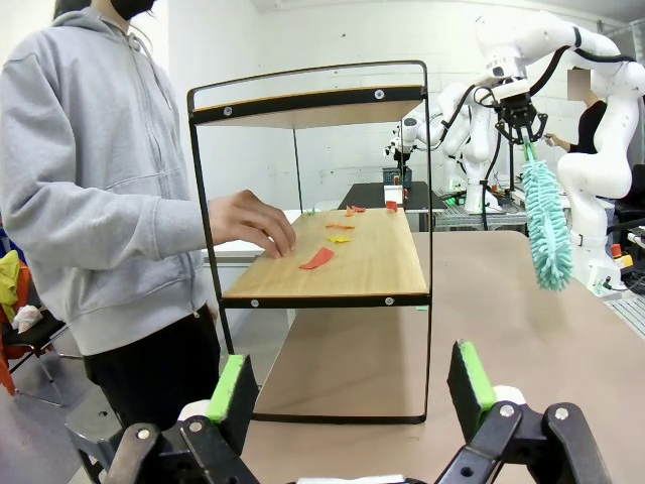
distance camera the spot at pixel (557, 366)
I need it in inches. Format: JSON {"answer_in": 16.2}
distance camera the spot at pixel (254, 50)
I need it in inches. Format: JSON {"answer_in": 118.2}
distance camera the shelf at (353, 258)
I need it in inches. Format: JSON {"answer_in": 16.6}
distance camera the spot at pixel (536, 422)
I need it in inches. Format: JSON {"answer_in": 3.3}
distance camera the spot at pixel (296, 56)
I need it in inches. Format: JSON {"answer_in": 127.7}
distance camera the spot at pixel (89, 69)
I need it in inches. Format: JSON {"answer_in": 16.2}
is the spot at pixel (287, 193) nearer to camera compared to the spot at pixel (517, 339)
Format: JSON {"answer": false}
